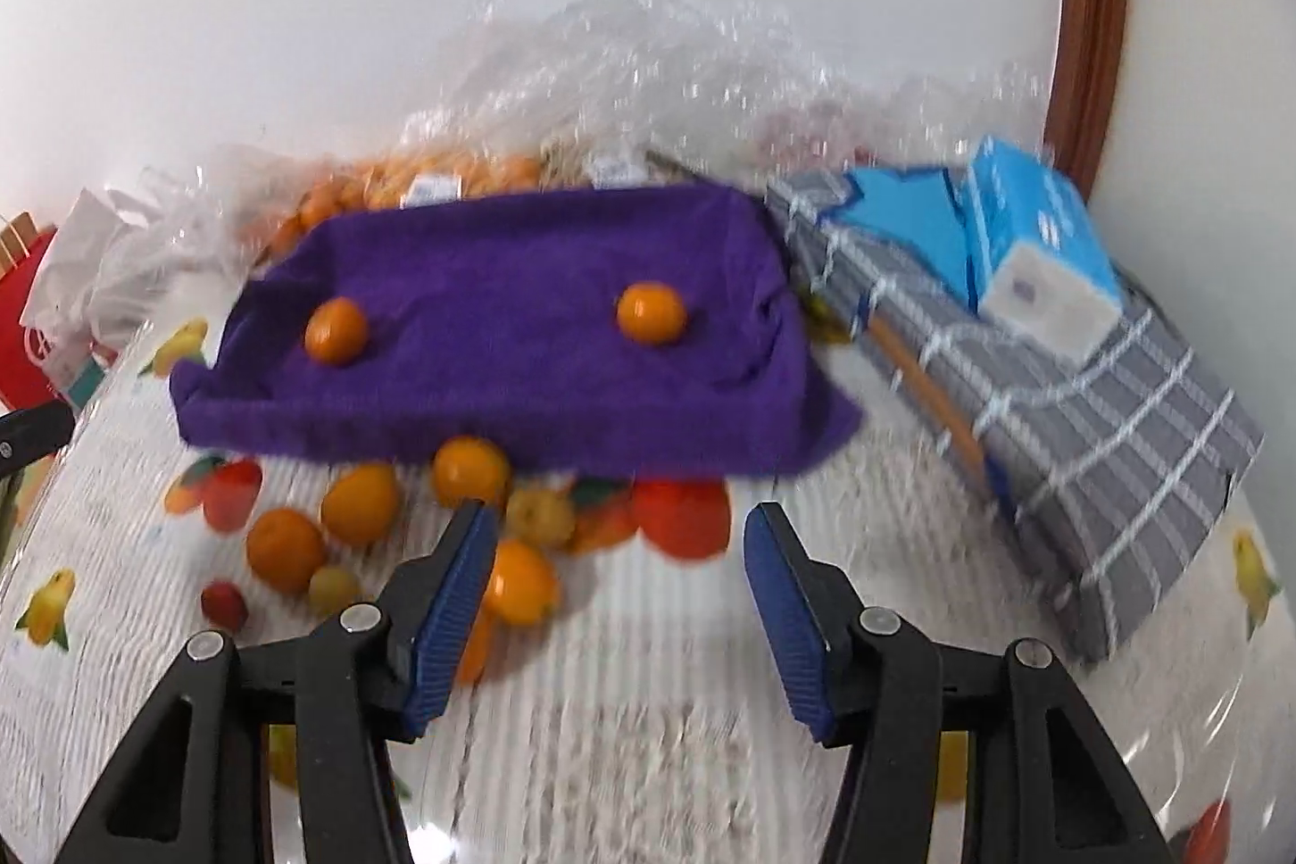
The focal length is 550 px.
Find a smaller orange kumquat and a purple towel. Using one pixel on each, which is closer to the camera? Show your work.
Smaller orange kumquat: at (652, 313), depth ≈ 28.3 cm
Purple towel: at (520, 267), depth ≈ 36.6 cm
Compare the depths: 28.3 < 36.6
Answer: smaller orange kumquat
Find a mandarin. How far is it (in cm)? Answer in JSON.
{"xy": [335, 331], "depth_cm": 29.3}
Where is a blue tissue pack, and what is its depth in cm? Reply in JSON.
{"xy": [1038, 249], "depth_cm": 21.9}
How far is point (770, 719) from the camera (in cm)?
16.2
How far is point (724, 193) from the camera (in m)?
0.359
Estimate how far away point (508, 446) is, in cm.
23.9
